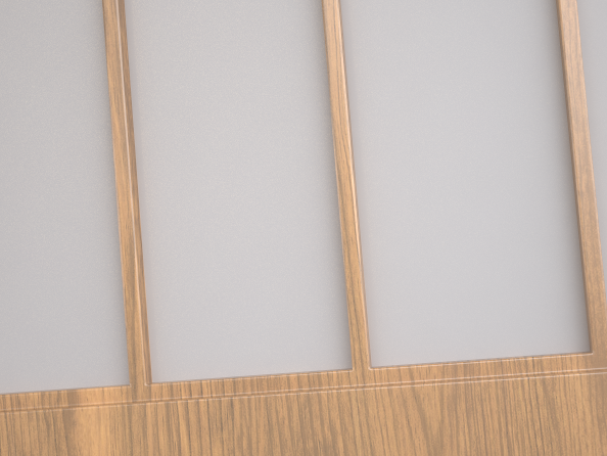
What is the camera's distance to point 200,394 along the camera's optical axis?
0.53 m

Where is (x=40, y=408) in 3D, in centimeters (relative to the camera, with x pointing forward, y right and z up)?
(55, -16, -11)

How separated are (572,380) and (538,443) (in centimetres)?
4

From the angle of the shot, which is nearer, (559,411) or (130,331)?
(559,411)

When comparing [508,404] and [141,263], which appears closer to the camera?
[508,404]

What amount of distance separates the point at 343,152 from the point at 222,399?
16 centimetres

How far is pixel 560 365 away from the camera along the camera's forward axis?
0.49m

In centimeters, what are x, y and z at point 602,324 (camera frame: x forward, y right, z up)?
(49, 16, -5)

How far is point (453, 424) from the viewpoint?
19.4 inches

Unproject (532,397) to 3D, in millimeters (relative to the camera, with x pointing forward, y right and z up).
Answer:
(486, 124, -92)

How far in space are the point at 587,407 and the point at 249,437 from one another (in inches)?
7.4

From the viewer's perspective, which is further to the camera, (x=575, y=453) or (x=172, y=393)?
(x=172, y=393)

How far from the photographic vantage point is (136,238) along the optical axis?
21.4 inches

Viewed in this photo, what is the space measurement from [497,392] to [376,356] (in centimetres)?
335

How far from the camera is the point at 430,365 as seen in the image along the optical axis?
1.66ft

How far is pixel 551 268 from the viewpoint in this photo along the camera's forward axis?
3.64m

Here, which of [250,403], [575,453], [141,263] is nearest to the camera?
[575,453]

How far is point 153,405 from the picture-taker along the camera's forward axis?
52 cm

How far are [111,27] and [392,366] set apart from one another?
10.3 inches

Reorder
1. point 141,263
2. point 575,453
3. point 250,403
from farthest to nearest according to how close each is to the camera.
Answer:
point 141,263
point 250,403
point 575,453

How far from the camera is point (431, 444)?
0.49m

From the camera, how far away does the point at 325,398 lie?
1.66ft

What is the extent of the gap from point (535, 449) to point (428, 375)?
0.07 metres
